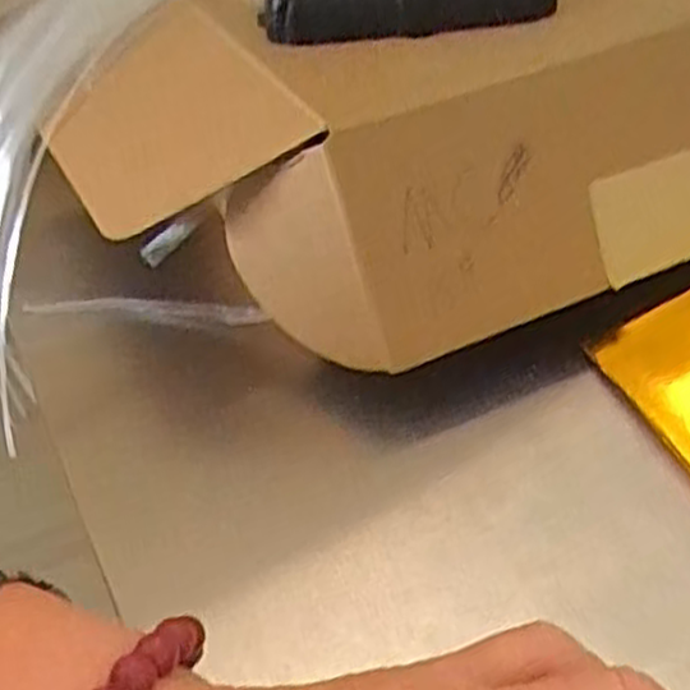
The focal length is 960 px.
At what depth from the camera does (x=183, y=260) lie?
36.5cm

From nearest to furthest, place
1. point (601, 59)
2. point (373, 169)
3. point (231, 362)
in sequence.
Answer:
point (373, 169)
point (601, 59)
point (231, 362)

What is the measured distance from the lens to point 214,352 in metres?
0.397

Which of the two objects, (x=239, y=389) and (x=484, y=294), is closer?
(x=484, y=294)

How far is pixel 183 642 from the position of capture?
0.753 feet

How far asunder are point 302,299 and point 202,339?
6.8cm

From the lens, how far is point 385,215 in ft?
1.048

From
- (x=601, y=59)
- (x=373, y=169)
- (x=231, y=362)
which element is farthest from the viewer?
(x=231, y=362)

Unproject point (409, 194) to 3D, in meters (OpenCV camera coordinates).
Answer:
(0.021, -0.050, 0.321)

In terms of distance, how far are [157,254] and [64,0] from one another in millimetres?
132

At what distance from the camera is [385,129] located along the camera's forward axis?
318 millimetres

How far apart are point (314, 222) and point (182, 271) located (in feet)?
0.231

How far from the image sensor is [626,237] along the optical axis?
0.358 metres

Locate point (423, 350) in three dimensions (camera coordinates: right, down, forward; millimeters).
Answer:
(27, 2, 332)

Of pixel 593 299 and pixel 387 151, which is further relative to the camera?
pixel 593 299

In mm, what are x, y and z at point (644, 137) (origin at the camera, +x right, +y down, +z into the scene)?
(109, -76, 356)

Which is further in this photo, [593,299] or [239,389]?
[239,389]

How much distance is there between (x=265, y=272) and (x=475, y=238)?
0.077 m

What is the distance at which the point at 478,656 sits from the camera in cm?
23.2

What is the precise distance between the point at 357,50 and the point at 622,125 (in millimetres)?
100

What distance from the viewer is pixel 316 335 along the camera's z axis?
13.61 inches

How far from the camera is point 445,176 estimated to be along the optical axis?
0.326 metres
